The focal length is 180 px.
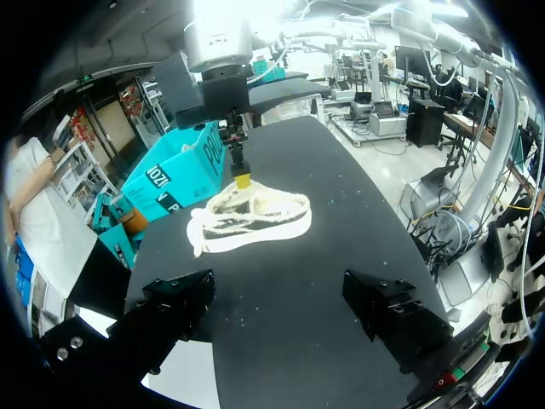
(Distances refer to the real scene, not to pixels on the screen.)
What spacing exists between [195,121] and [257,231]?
8.30 inches

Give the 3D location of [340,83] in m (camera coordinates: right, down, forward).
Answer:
(1.101, -2.383, 2.576)

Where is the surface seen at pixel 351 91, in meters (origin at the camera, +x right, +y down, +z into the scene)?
(1.269, -2.162, 2.531)

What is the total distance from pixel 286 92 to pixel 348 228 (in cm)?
137.6

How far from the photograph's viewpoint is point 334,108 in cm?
265.4

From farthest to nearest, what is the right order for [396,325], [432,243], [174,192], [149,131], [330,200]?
[149,131], [432,243], [174,192], [330,200], [396,325]

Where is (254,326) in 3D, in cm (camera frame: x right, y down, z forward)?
(-4.2, 18.1, 23.8)

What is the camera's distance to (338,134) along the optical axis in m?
2.02

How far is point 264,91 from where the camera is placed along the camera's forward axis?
1517 mm

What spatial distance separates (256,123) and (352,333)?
4.775 feet

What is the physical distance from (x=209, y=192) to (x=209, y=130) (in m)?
0.22

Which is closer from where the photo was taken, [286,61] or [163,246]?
[163,246]

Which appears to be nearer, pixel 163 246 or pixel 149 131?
pixel 163 246

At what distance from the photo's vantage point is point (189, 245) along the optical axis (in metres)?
0.38

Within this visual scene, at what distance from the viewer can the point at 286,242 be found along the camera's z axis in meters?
0.33

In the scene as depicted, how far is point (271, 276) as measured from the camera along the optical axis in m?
0.29

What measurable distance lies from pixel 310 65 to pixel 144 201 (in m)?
4.66

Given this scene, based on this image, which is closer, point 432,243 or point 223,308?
point 223,308

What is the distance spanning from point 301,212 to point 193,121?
0.757 ft

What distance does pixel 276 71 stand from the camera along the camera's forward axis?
2.12 meters

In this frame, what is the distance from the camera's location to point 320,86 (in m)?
1.23

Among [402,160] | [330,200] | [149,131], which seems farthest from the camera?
[149,131]

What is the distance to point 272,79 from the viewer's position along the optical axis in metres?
2.17
